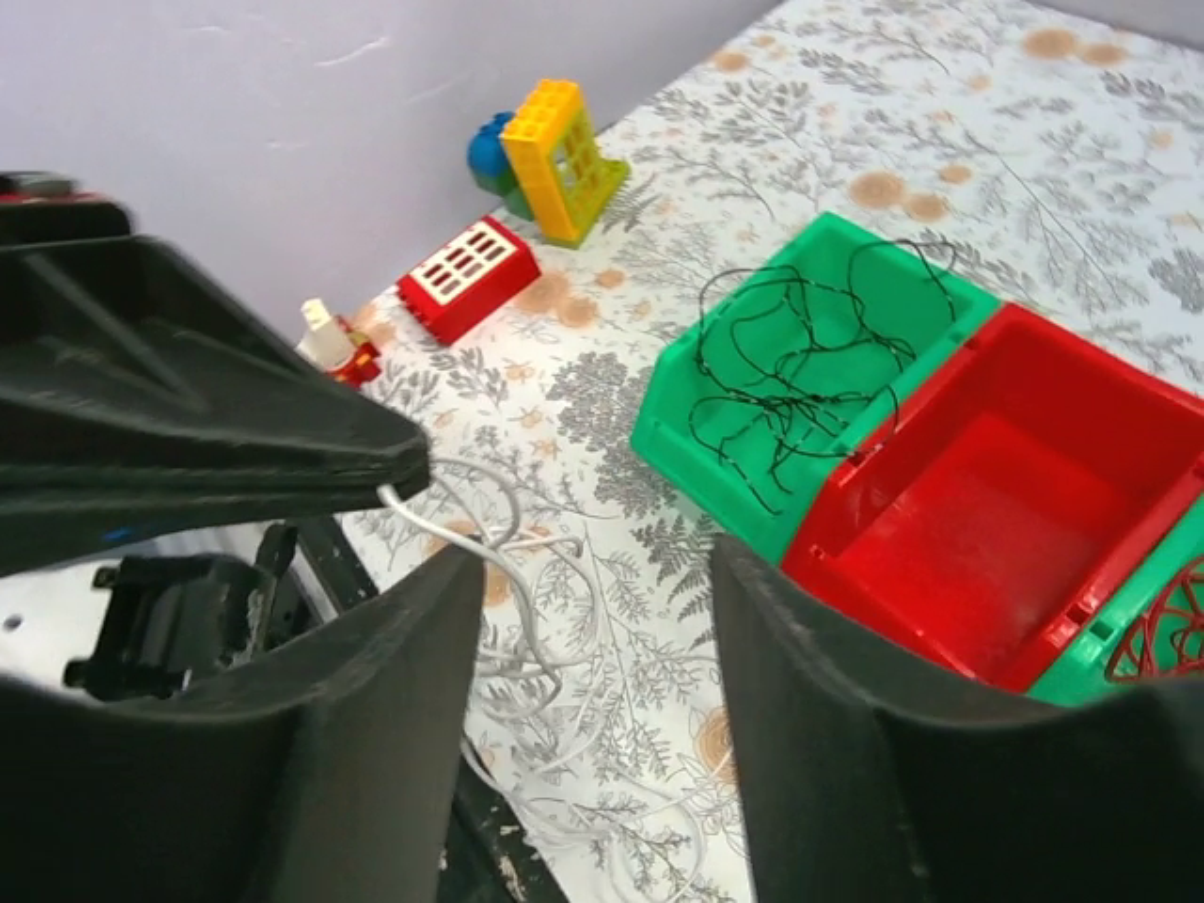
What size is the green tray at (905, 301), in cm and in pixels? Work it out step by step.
Physical span ~ 18.4 cm
Edges: (687, 496), (900, 248)
Span in pixels = sqrt((900 - 687)**2 + (496 - 248)**2) = 327 px
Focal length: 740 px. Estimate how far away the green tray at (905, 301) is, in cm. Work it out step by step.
Depth = focal length * physical span / span in pixels = 740 * 18.4 / 327 = 41.6 cm
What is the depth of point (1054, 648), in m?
0.30
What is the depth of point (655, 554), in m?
0.45
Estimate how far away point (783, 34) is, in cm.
68.0
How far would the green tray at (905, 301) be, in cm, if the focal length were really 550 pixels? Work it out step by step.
Depth = focal length * physical span / span in pixels = 550 * 18.4 / 327 = 30.9 cm
